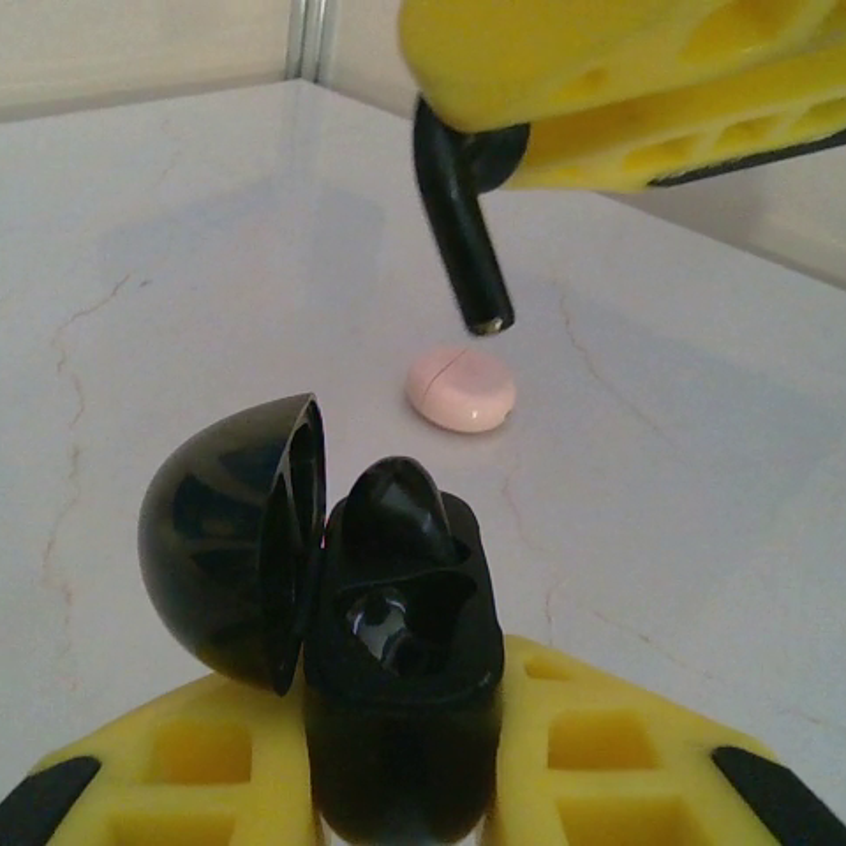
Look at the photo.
**Question:** Which would a tape measure from the camera show a smaller reading for, the small round pink disc @ (462, 390) or the black earbud @ (462, 238)?
Options: the black earbud | the small round pink disc
**Answer:** the black earbud

**Question:** First claim: the black earbud @ (462, 238) is closer to the camera than the small round pink disc @ (462, 390). Second claim: the small round pink disc @ (462, 390) is closer to the camera than the black earbud @ (462, 238). Which should be accepted, the second claim or the first claim?
Options: the second claim | the first claim
**Answer:** the first claim

